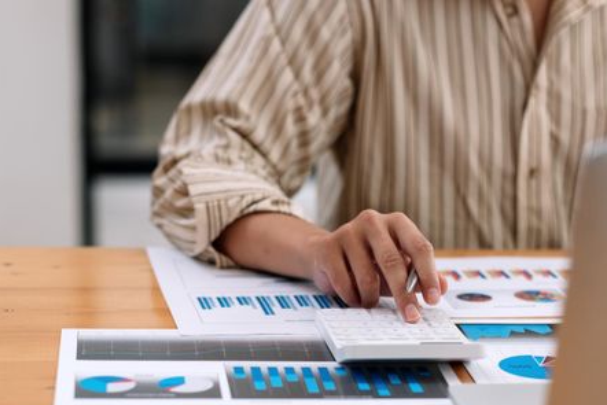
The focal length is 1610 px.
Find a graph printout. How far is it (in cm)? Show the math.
Position in the image: (235, 376)
Opposite edges: (59, 368), (452, 382)
Apparent size = √((452 − 59)² + (382 − 368)²) = 393 px
Actual size ≈ 28.5 cm
Distance = focal length × actual size / apparent size = 1610 × 28.5 / 393 = 116.8 cm
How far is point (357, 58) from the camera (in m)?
1.741
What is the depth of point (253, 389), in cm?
114.6
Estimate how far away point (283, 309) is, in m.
1.333
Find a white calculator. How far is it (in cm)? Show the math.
Position in the image: (393, 335)
Opposite edges: (319, 328), (482, 348)
Apparent size = √((482 − 319)² + (348 − 328)²) = 164 px
Actual size ≈ 12.4 cm
Distance = focal length × actual size / apparent size = 1610 × 12.4 / 164 = 121.7 cm
